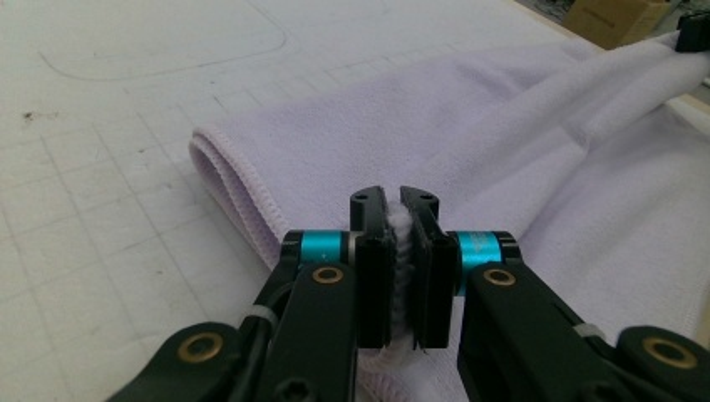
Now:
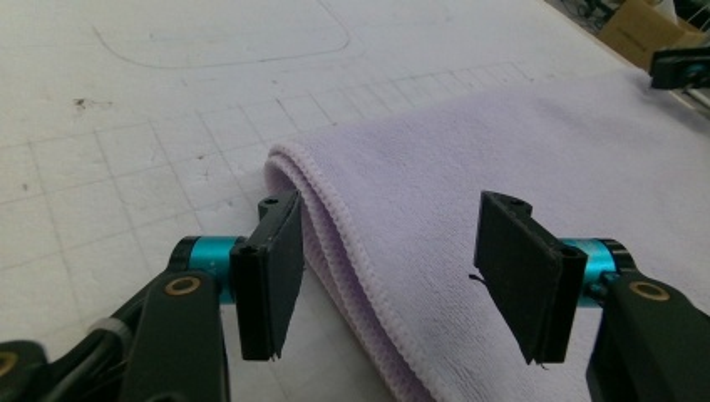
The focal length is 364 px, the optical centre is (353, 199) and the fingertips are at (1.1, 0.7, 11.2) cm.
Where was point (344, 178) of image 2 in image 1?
[256, 148]
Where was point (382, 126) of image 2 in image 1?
[300, 105]
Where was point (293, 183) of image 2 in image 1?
[208, 157]
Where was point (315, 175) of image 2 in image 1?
[227, 148]
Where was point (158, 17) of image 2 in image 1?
[101, 38]
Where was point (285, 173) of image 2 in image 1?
[201, 150]
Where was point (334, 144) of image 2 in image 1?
[248, 122]
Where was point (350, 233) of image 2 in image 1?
[259, 192]
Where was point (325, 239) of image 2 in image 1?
[238, 200]
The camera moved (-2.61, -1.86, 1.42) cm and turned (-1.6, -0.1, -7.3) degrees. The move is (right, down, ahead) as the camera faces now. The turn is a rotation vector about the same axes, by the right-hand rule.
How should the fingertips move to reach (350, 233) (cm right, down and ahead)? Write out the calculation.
Same point in image 1: (259, 192)
Lens distortion: small
Without the rotation = (259, 192) rotated by (1.6, 0.1, 7.3) degrees = (262, 170)
Disparity in x = 262 - 350 = -88 px
Pixels from centre = 262 - 353 = -91 px
Depth = (focal length * move right - pixels from centre * move ahead) / disparity = (364 * (-2.61) - (-91) * 1.42) / (-88) = (-950.04 - (-129.22)) / (-88) = -820.82 / (-88) = 9.3 cm
Right of the camera = (x - centre x) * depth / focal length = (350 - 353) * 9.3 / 364 = -0.1 cm
Down from the camera = (y - centre y) * depth / focal length = (233 - 199) * 9.3 / 364 = 0.9 cm
Offset = (right, down, depth) - fingertips = (-0.1, 0.9, 9.3) - (1.1, 0.7, 11.2) = (-1.2, 0.2, -1.9) cm
Between the fingers? yes
